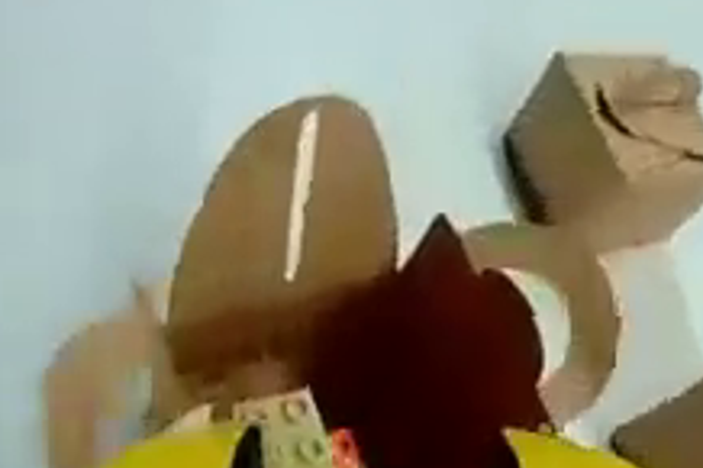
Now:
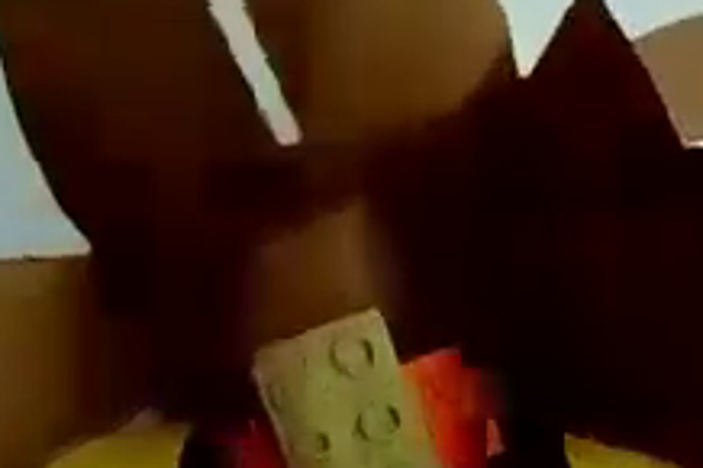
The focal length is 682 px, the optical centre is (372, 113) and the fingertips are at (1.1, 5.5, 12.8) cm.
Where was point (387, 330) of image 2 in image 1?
[314, 400]
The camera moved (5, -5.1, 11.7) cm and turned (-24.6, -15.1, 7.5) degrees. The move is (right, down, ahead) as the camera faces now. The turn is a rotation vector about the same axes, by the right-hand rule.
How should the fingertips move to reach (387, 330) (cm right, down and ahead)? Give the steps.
Match in image 1: (314, 400)
Lens distortion: too large to triangulate
Estimated depth: about 13.7 cm
Right of the camera = (x - centre x) * depth / focal length = (387 - 372) * 13.7 / 682 = 0.3 cm
Down from the camera = (y - centre y) * depth / focal length = (330 - 113) * 13.7 / 682 = 4.4 cm
Offset = (right, down, depth) - fingertips = (0.3, 4.4, 13.7) - (1.1, 5.5, 12.8) = (-0.8, -1.1, 0.9) cm
Is that point where the fingertips would close? maybe
